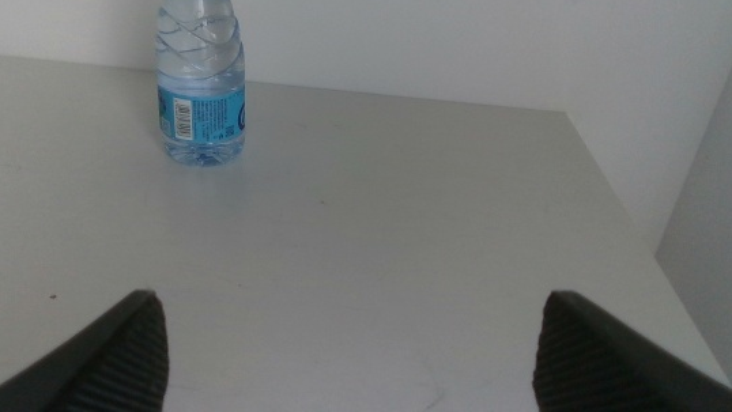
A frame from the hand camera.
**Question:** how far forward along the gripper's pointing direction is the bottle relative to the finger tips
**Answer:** 35.1 cm

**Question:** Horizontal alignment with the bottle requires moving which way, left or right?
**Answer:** left

